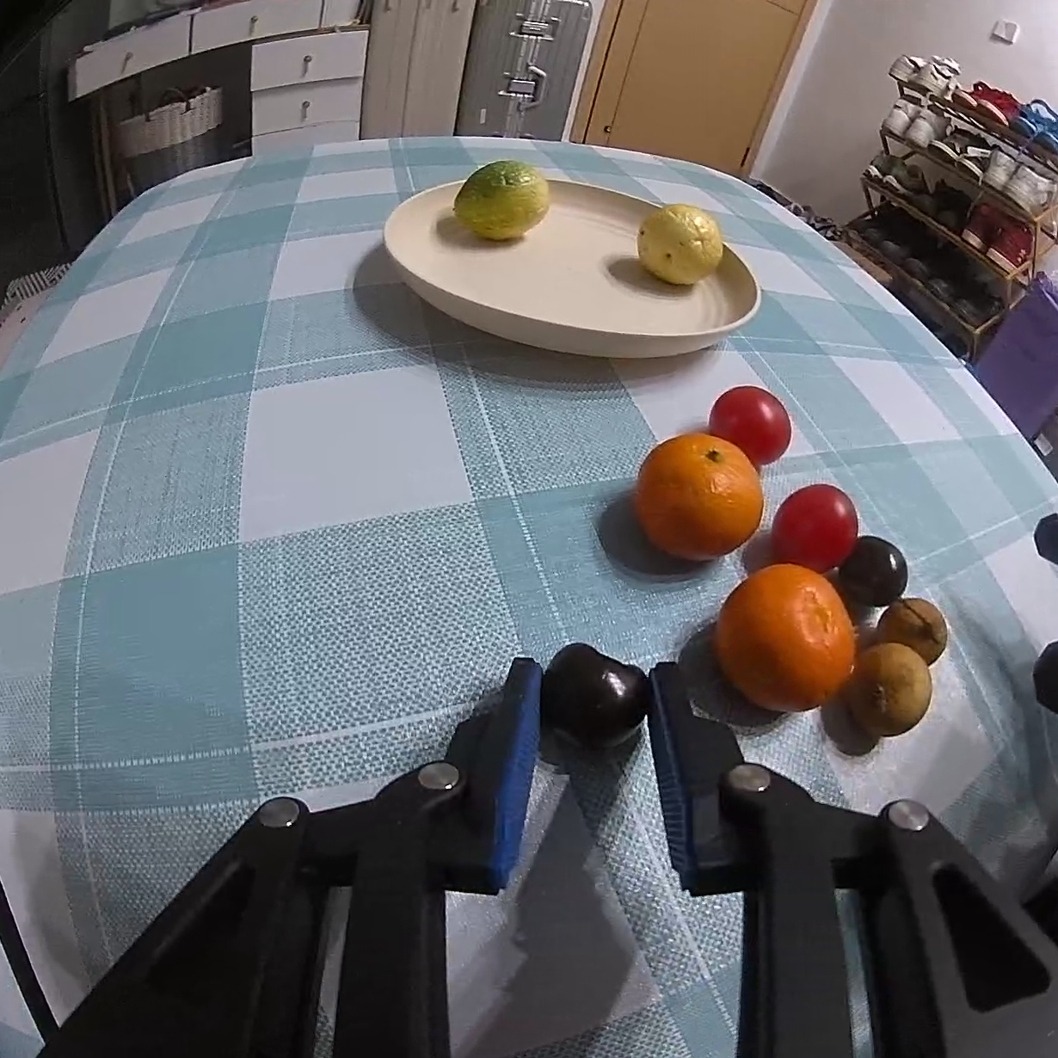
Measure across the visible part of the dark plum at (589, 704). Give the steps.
True size: about 2.4 cm
Endpoints: (572, 743), (611, 657)
Apparent size = sqrt((611 - 572)^2 + (743 - 657)^2) = 94 px
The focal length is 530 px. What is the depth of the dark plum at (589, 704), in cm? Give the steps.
Depth = focal length * true size / apparent size = 530 * 2.4 / 94 = 13.5 cm
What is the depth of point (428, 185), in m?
0.359
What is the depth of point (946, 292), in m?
1.407
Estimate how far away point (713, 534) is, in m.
0.167
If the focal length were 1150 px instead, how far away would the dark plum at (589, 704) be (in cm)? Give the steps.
Depth = focal length * true size / apparent size = 1150 * 2.4 / 94 = 29.4 cm
